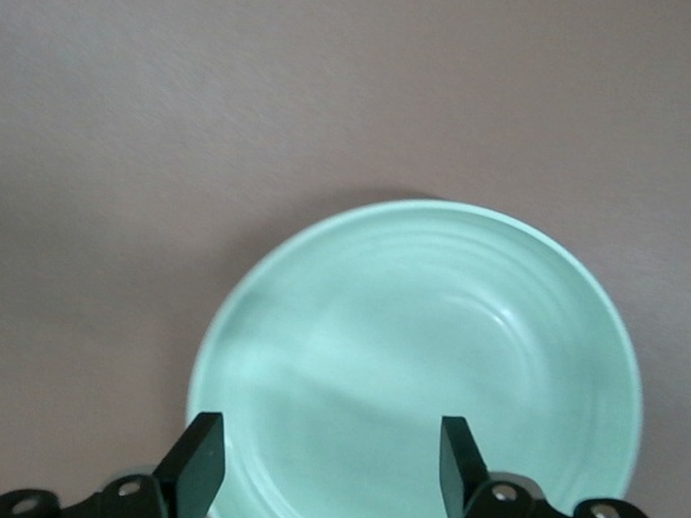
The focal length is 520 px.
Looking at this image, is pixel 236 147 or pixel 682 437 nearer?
pixel 236 147

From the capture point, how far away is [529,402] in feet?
0.812

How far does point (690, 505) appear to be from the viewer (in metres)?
0.263

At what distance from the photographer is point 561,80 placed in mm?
235

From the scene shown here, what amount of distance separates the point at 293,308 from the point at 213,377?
0.150ft

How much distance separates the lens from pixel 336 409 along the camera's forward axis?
0.809ft

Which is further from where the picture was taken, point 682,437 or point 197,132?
point 682,437

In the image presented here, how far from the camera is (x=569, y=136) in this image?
0.238 m

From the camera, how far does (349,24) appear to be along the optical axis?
230 mm

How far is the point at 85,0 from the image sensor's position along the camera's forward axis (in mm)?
225

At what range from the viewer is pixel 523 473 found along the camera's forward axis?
25.0 centimetres

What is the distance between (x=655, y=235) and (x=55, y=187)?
11.11 inches

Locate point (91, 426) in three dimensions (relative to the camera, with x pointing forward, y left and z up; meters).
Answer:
(0.247, 0.121, -0.080)

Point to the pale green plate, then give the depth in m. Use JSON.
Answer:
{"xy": [467, 324], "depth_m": 0.244}

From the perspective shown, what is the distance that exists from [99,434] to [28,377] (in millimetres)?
42

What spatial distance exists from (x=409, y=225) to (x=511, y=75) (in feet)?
0.280

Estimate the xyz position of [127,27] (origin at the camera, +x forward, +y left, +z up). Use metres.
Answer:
(0.227, 0.095, 0.101)
